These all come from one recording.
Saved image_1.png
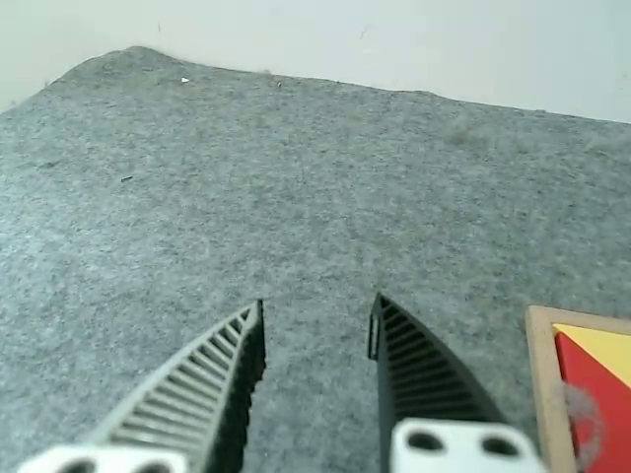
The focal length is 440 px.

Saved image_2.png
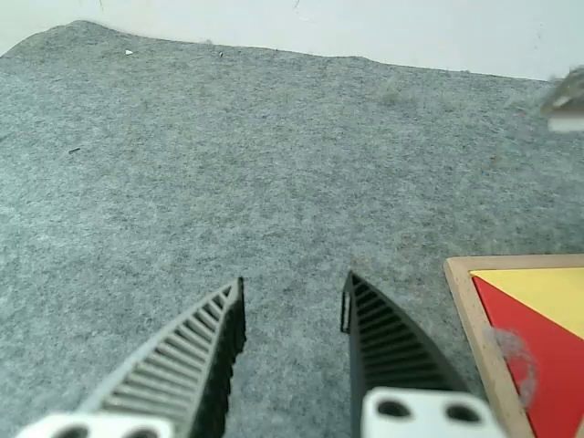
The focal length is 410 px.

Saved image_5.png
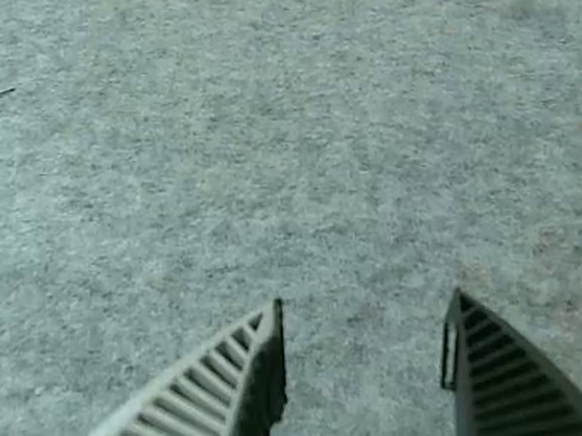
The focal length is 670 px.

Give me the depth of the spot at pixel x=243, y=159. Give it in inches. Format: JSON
{"result_in": 11.6}
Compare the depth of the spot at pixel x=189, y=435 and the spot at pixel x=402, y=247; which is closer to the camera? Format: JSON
{"result": "spot at pixel x=189, y=435"}
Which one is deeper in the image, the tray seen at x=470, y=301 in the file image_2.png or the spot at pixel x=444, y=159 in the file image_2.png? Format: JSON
{"result": "spot at pixel x=444, y=159 in the file image_2.png"}
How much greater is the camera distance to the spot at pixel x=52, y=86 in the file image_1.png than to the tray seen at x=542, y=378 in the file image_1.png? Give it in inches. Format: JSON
{"result_in": 9.8}
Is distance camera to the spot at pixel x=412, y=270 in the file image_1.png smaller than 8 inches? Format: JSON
{"result": false}
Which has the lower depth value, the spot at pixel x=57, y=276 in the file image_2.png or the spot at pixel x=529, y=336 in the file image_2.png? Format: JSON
{"result": "spot at pixel x=529, y=336 in the file image_2.png"}
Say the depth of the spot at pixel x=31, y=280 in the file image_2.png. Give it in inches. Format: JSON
{"result_in": 9.5}
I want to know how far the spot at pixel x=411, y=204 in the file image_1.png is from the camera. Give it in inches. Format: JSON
{"result_in": 12.4}
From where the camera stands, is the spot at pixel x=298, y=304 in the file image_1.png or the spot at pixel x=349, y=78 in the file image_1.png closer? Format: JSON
{"result": "spot at pixel x=298, y=304 in the file image_1.png"}
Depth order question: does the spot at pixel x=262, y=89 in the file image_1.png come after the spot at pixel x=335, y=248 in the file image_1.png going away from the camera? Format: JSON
{"result": true}
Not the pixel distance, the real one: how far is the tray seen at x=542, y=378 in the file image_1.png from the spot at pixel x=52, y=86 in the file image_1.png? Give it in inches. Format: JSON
{"result_in": 19.7}
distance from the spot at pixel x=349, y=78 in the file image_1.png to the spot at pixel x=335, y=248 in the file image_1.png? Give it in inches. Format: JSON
{"result_in": 9.6}
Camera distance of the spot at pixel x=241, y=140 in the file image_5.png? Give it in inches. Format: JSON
{"result_in": 11.9}
